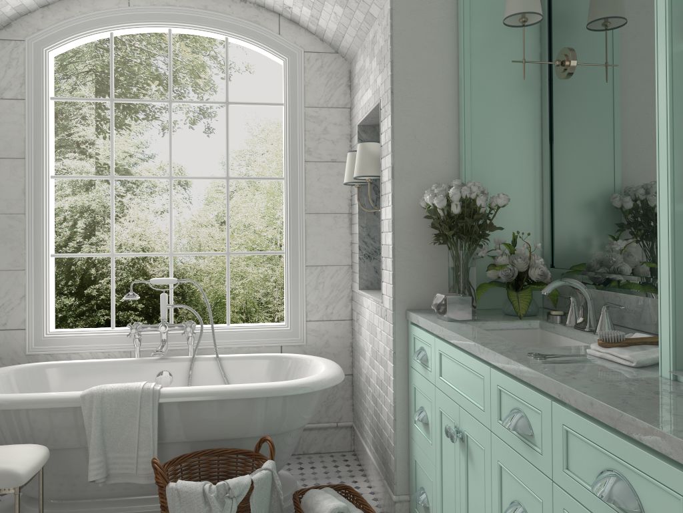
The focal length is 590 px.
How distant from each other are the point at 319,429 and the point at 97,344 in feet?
5.28

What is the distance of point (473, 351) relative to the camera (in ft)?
6.85

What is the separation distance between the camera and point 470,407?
2.13 m

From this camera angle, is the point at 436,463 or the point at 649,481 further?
the point at 436,463

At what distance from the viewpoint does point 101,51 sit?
8812 mm

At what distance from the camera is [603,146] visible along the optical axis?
254 cm

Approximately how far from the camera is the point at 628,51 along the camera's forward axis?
2.37 m

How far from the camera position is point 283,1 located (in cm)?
389

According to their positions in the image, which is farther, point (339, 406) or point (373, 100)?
point (339, 406)

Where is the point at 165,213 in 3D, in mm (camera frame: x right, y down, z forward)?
(-2656, -274, 8929)

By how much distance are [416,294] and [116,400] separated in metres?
1.55

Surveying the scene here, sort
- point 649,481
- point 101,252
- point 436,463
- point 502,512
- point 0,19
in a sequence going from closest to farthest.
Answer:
point 649,481
point 502,512
point 436,463
point 0,19
point 101,252

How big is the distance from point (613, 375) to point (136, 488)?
2.51 m

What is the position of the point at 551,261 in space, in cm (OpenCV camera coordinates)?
(106, 15, 298)

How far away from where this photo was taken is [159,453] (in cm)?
303

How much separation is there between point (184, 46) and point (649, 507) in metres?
9.03

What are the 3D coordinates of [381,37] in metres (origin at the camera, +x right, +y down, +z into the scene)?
(0.22, -1.04, 3.19)

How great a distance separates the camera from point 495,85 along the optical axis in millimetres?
3021

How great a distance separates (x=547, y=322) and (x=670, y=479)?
4.80ft

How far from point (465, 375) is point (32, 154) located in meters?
3.17

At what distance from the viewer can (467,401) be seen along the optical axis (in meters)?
2.17

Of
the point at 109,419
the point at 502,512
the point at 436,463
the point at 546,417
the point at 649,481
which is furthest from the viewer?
the point at 109,419

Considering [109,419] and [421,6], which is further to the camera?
[421,6]
